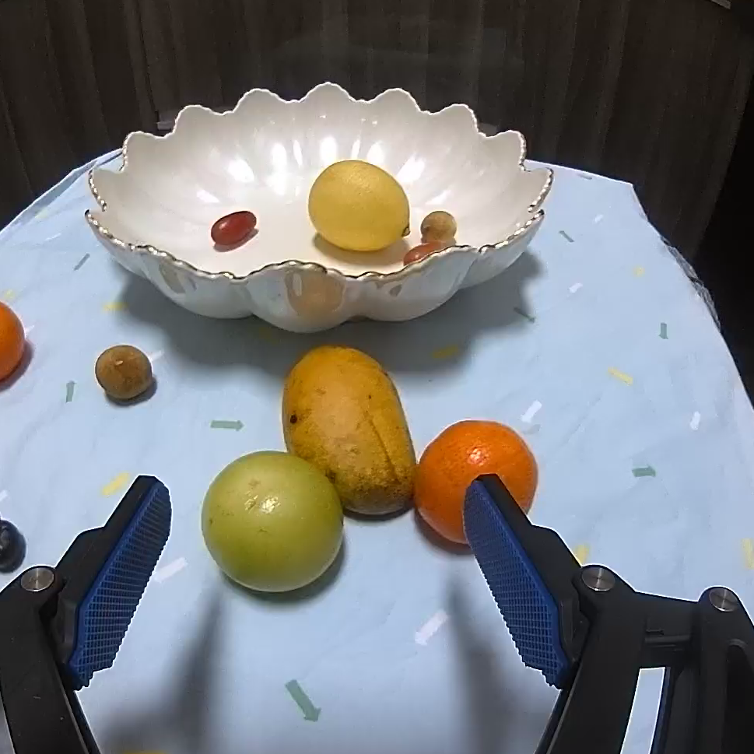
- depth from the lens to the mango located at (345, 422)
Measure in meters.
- Somewhere near 0.173 meters.
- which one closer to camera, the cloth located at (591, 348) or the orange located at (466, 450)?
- The orange, it seems.
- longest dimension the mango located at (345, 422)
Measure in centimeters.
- It's about 7.0 centimeters long.
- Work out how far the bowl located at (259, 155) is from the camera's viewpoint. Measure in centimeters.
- The bowl located at (259, 155) sits about 36.9 centimeters away.
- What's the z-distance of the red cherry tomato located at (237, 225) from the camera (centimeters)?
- Looks like 29.6 centimeters.
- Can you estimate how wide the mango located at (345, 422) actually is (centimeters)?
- Roughly 4.6 centimeters.
